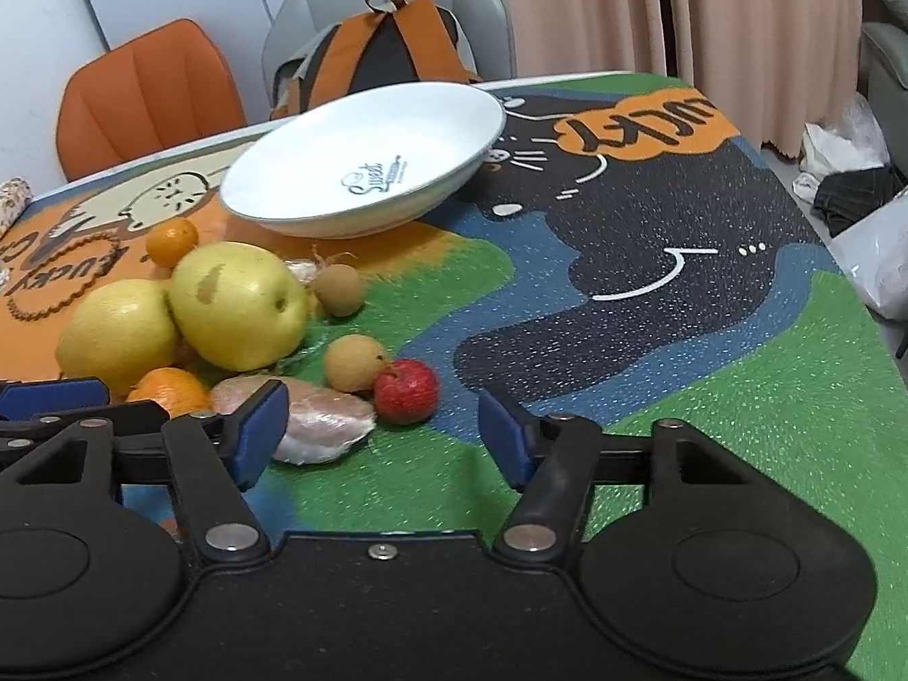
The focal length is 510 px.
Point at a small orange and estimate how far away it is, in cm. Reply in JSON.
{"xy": [172, 239], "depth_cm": 34.1}
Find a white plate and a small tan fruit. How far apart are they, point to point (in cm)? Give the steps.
White plate: pixel (365, 162), depth ≈ 39.4 cm
Small tan fruit: pixel (354, 359), depth ≈ 21.1 cm
Difference across the image ≈ 12.1 cm
Depth difference = 39.4 − 21.1 = 18.3 cm
Distance = √(difference across the image² + depth difference²) = √(12.1² + 18.3²) = 21.9 cm
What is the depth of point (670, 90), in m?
0.388
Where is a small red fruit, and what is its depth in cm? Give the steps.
Location: (407, 386)
Edges: (373, 391), (438, 391)
Size in pixels = 438 − 373 = 65 px
Physical size ≈ 2.6 cm
Distance = focal length × physical size ÷ size in pixels = 510 × 2.6 ÷ 65 = 20.4 cm
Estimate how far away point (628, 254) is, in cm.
24.4
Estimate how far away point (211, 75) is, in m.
1.054
